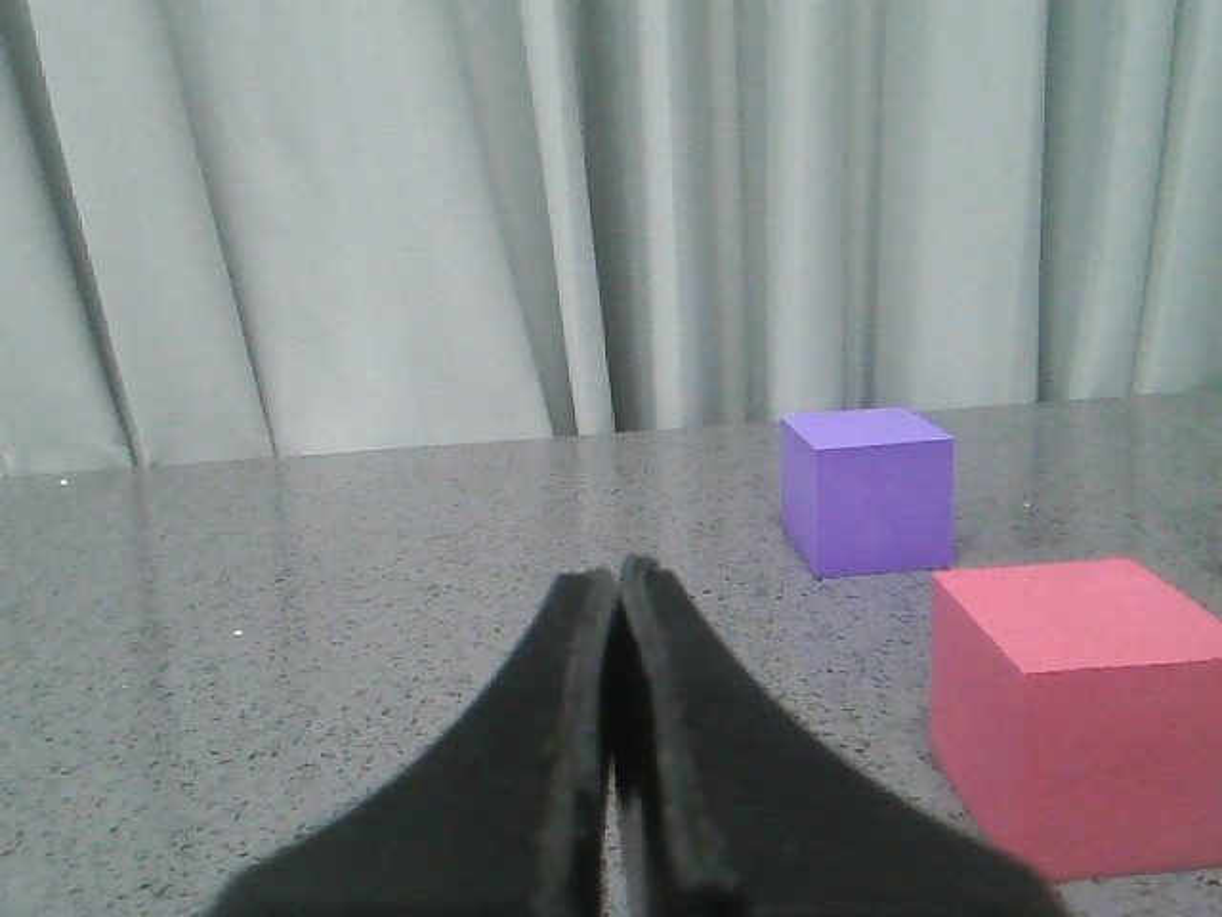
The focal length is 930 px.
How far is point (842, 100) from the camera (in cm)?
63.9
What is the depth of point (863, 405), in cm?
71.2
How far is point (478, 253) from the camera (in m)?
0.64
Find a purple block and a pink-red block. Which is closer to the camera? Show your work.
Purple block: pixel (867, 476), depth ≈ 40.3 cm
Pink-red block: pixel (1075, 717), depth ≈ 22.4 cm
Compare the depths: 22.4 < 40.3
Closer to the camera: pink-red block
